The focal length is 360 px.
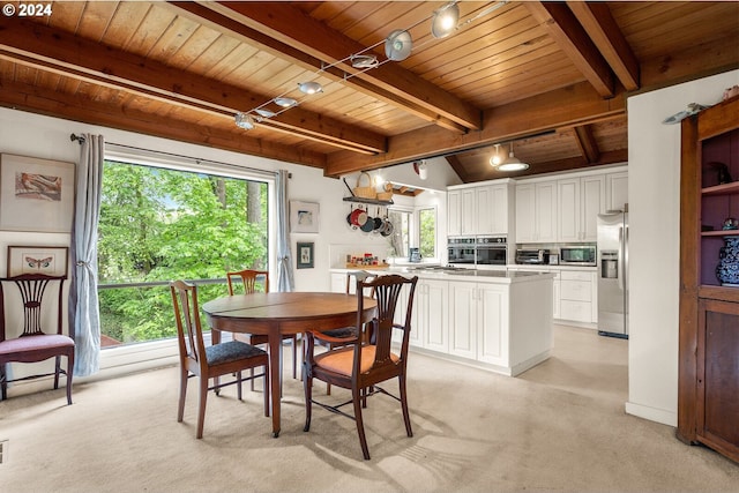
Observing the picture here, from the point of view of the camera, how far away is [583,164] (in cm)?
594

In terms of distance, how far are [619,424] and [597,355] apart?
6.16ft

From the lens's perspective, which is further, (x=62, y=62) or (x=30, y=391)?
(x=30, y=391)

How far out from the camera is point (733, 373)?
1938 mm

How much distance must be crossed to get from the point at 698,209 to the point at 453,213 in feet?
15.8

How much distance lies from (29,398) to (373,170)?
4.38m

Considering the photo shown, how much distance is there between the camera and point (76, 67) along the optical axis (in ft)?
7.64

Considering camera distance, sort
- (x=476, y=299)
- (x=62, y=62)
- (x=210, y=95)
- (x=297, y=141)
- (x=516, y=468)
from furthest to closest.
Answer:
1. (x=297, y=141)
2. (x=476, y=299)
3. (x=210, y=95)
4. (x=62, y=62)
5. (x=516, y=468)

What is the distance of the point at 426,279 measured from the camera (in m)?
3.99

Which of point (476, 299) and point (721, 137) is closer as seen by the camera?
point (721, 137)

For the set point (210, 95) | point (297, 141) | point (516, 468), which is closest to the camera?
point (516, 468)

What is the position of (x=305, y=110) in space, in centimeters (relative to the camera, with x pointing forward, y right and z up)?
(362, -64, 135)

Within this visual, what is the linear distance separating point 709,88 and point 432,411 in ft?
9.08

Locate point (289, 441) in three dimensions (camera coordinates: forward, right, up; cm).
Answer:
(222, -49, -119)

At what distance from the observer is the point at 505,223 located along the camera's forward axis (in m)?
6.16

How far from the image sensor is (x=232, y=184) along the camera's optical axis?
20.5 ft

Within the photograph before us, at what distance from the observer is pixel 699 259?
2.09 m

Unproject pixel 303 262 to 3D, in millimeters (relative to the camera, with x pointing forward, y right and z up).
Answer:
(4859, -886, -216)

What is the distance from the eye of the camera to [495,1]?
6.22ft

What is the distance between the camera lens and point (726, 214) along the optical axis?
87.4 inches

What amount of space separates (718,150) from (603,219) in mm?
3051

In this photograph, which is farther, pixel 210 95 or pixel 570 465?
pixel 210 95

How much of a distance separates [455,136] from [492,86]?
2.70 ft
